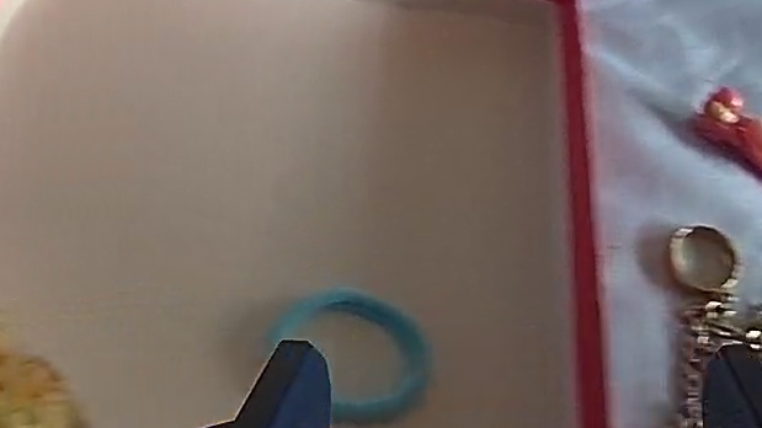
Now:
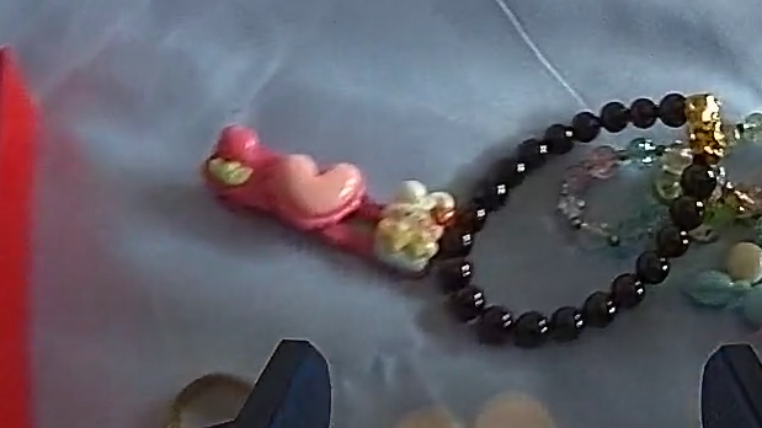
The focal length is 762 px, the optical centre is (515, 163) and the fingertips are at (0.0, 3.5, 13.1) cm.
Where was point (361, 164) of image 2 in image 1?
out of view
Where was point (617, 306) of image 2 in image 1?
out of view
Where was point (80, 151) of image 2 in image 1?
[594, 63]
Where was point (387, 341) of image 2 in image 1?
out of view
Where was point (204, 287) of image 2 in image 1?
[691, 175]
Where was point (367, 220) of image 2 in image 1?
out of view
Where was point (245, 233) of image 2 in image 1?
[712, 152]
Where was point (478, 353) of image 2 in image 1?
out of view
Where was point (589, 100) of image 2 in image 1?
out of view
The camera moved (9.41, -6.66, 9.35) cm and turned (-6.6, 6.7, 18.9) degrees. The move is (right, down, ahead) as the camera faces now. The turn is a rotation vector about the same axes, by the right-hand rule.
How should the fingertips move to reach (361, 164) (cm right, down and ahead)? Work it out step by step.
In image 1: out of view, so can't triangulate
Estimated depth ~ 18.2 cm
Right of the camera = (x - centre x) * depth / focal length = (361 - 515) * 18.2 / 762 = -3.7 cm
Down from the camera = (y - centre y) * depth / focal length = (164 - 163) * 18.2 / 762 = 0.0 cm
From the fingertips = (right, down, depth) - fingertips = (-3.7, 0.0, 18.2) - (0.0, 3.5, 13.1) = (-3.7, -3.5, 5.1) cm
If I closed now, would that point be between the fingertips? no
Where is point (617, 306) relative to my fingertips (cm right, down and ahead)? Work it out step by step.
In image 1: out of view, so can't triangulate
Estimated depth ~ 16.5 cm
Right of the camera = (x - centre x) * depth / focal length = (617 - 515) * 16.5 / 762 = 2.2 cm
Down from the camera = (y - centre y) * depth / focal length = (306 - 163) * 16.5 / 762 = 3.1 cm
From the fingertips = (right, down, depth) - fingertips = (2.2, 3.1, 16.5) - (0.0, 3.5, 13.1) = (2.2, -0.4, 3.4) cm
If I closed now, would that point be between the fingertips? no
